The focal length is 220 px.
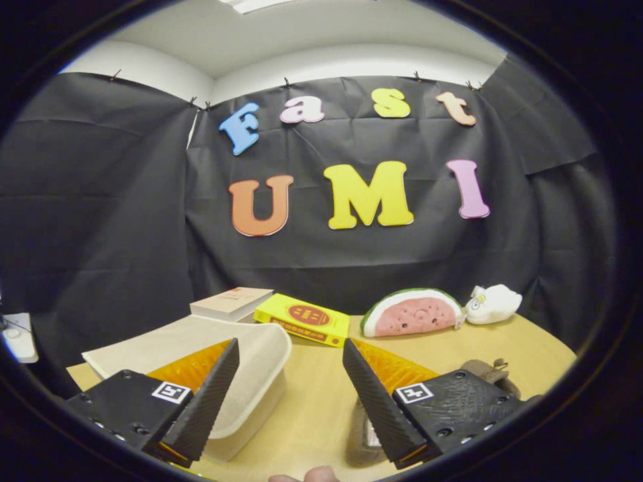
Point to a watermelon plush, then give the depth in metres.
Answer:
(412, 312), 0.508 metres

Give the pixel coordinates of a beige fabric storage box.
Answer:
[256,402]

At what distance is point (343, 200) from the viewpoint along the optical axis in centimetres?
85.4

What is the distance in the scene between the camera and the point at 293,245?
34.66 inches

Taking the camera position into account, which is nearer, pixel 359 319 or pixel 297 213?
pixel 359 319

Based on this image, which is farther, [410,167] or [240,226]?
[240,226]

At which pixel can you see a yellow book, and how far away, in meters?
(303,318), 0.540 meters

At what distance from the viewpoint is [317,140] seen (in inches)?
34.67

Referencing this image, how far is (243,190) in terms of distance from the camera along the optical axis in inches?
36.64

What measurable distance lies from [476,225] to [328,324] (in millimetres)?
749

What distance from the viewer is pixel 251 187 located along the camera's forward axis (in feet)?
3.04

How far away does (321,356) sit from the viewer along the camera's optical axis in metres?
0.45

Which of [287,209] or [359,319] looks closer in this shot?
[359,319]

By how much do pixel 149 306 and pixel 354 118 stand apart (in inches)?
54.51

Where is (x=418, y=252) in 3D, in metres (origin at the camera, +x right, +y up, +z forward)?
(0.384, -0.051, 0.791)

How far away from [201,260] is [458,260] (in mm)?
1178

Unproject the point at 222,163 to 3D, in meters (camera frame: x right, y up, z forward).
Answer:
(-0.507, 0.473, 0.971)

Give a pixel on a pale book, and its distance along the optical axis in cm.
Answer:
(232, 302), 54.8 cm

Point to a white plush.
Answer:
(491, 303)

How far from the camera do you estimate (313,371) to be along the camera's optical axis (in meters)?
0.38

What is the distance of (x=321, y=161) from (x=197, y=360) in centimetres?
91.8

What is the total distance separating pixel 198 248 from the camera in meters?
0.95

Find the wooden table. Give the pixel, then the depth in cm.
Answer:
(313, 402), 27.6 cm
